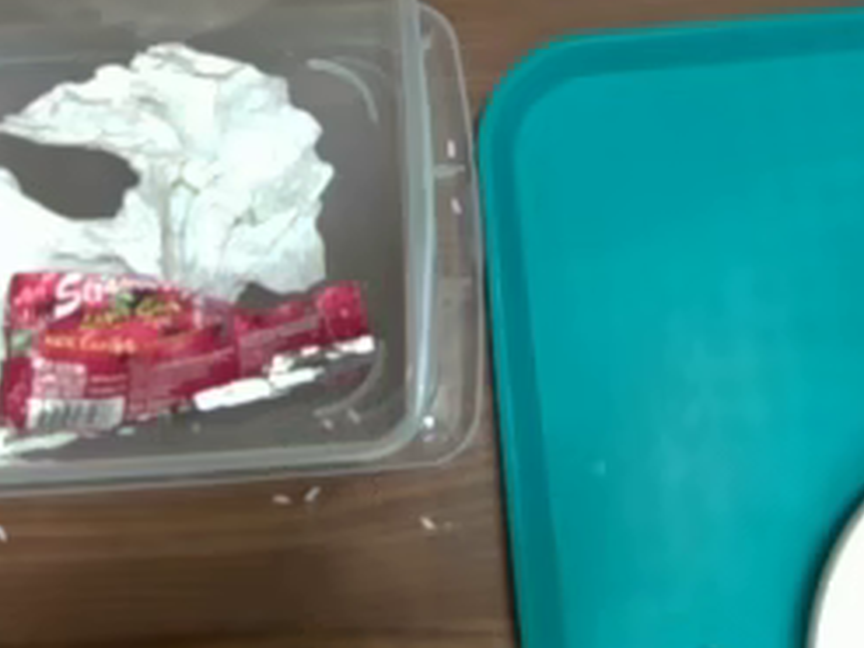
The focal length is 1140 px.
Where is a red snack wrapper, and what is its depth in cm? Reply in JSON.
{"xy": [131, 348], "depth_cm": 41.5}
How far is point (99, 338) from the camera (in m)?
0.416
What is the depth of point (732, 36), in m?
0.474
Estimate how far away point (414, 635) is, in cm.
42.7
